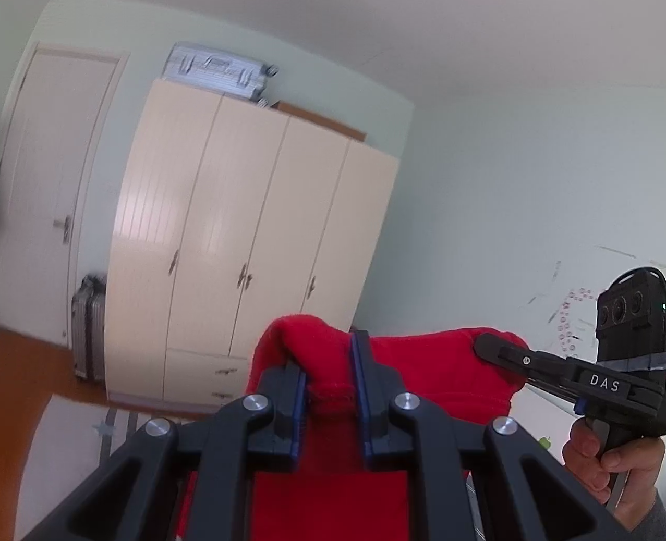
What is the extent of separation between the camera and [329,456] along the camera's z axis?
0.097m

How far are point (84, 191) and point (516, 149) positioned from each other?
9.082ft

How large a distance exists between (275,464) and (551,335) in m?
1.606

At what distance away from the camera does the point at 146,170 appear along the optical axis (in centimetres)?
136.2

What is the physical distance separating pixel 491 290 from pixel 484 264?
0.163m

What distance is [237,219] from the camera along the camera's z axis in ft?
5.397

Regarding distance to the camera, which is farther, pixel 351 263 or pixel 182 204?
pixel 351 263

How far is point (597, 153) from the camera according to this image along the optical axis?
1102mm

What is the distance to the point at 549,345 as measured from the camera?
4.085 feet

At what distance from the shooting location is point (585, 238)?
1.158 m

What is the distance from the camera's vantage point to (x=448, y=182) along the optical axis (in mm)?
2042

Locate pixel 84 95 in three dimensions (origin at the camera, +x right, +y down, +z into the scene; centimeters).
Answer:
(-168.5, -115.2, 142.8)

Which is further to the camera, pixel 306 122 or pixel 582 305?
pixel 306 122

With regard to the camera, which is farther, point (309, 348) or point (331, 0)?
point (331, 0)

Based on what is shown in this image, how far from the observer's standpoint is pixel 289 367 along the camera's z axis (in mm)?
101

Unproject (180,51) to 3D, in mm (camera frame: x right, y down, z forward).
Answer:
(-815, -1151, 1271)

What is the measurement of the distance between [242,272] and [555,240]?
1672 millimetres
